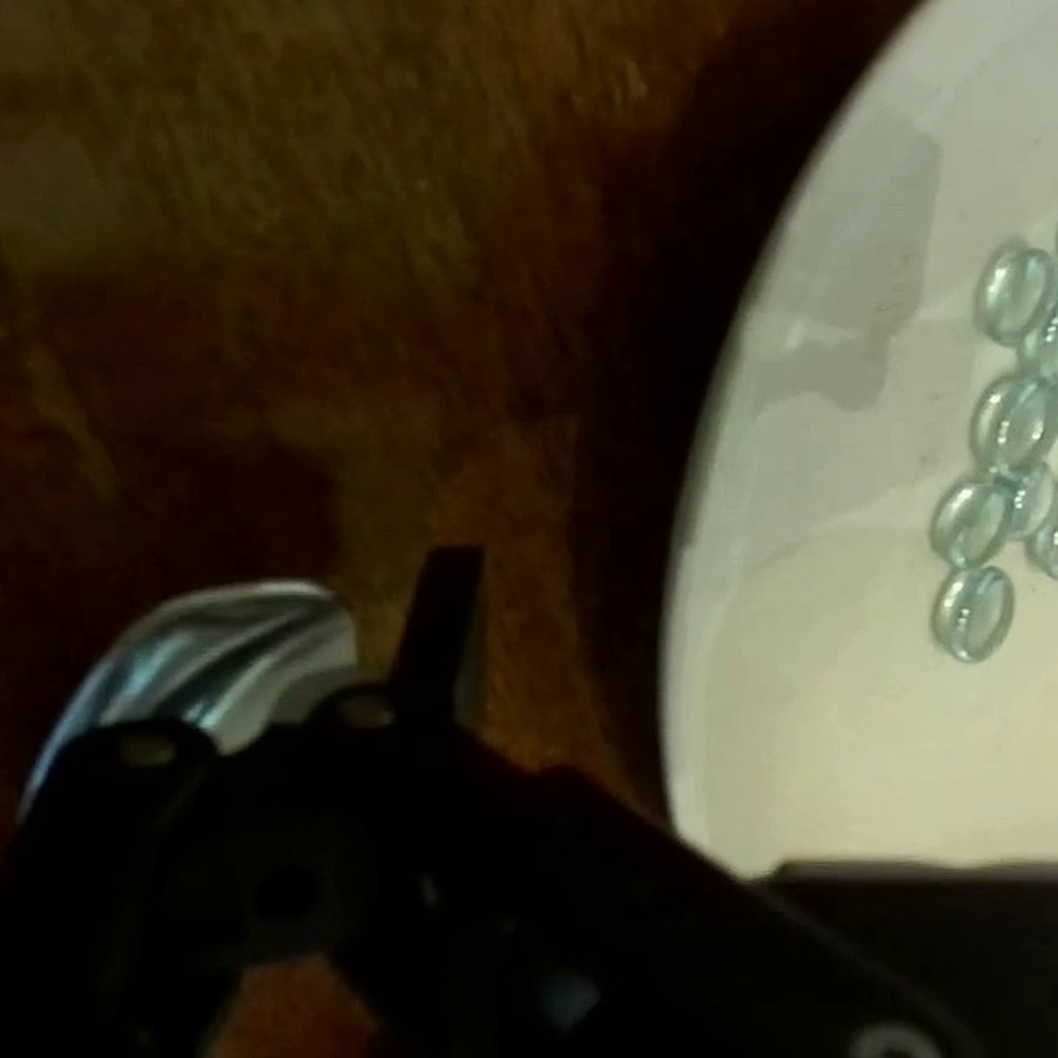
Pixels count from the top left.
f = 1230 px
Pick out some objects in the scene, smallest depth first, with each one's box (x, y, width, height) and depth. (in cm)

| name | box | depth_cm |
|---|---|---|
| shiny silver metal object | [20, 582, 338, 234] | 13.2 |
| clear glass pebble | [971, 376, 82, 95] | 24.1 |
| clear glass pebble | [929, 476, 84, 92] | 24.5 |
| clear glass pebble | [931, 567, 84, 97] | 25.1 |
| clear glass pebble | [996, 461, 59, 81] | 25.3 |

